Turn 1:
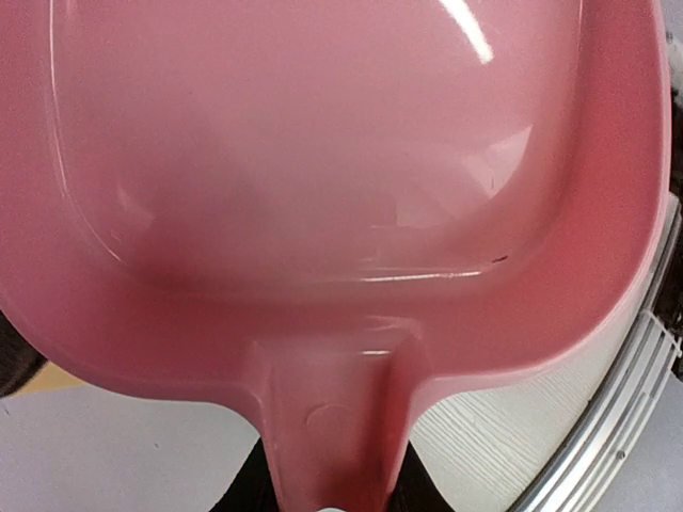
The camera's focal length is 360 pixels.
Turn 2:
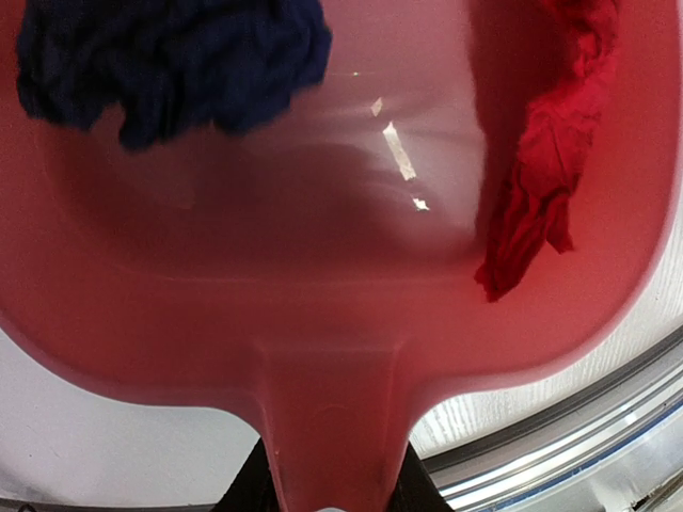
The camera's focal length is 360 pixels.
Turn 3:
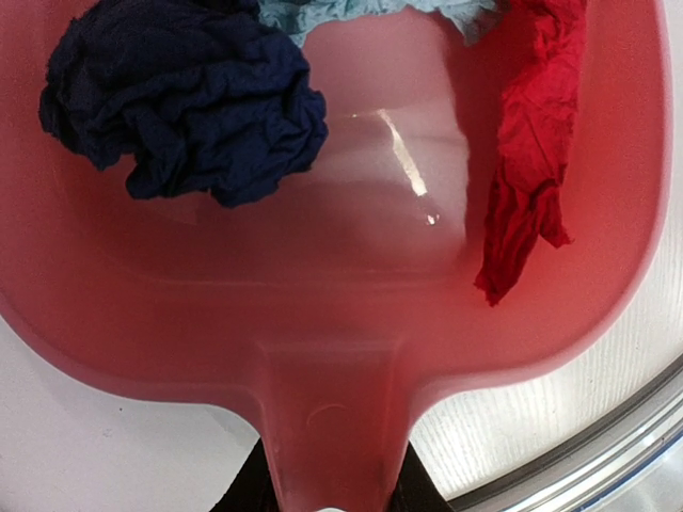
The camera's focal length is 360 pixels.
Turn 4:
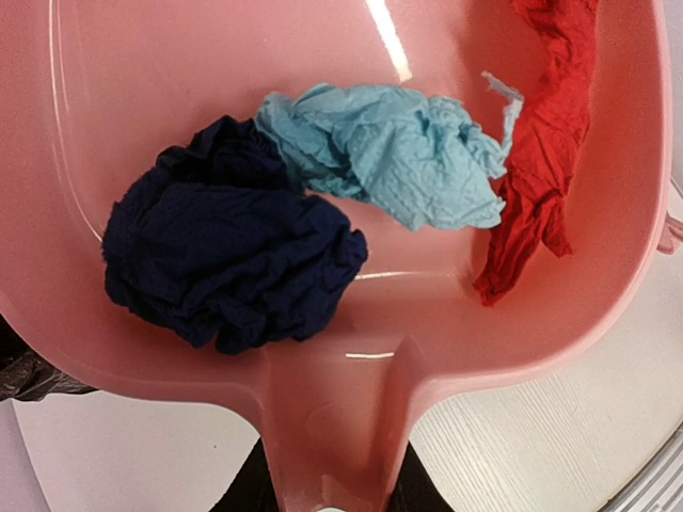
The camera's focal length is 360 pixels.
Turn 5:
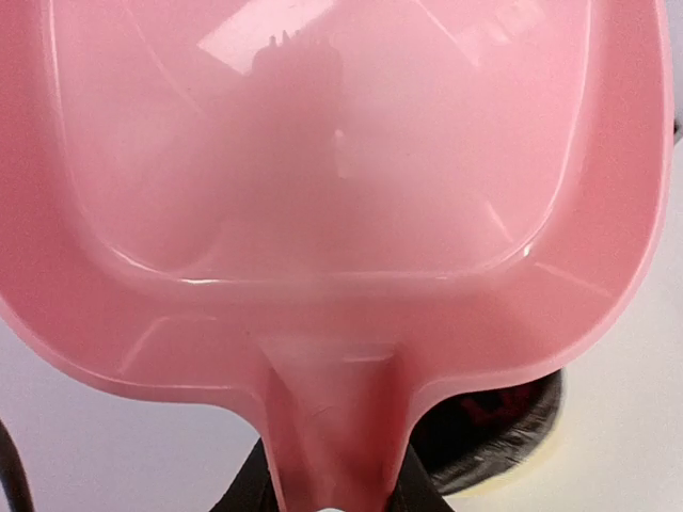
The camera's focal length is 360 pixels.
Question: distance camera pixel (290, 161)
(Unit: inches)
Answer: 3.0

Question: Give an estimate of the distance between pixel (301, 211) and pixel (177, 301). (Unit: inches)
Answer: 1.5

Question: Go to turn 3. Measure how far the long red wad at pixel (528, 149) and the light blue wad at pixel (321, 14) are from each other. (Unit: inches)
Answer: 1.9

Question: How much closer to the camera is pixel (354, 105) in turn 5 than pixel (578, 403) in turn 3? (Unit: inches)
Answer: 1.9

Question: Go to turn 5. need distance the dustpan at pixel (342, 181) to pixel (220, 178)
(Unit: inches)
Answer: 1.0

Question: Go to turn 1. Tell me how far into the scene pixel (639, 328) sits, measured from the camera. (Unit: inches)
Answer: 13.5

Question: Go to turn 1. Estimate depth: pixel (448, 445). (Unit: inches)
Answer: 12.8

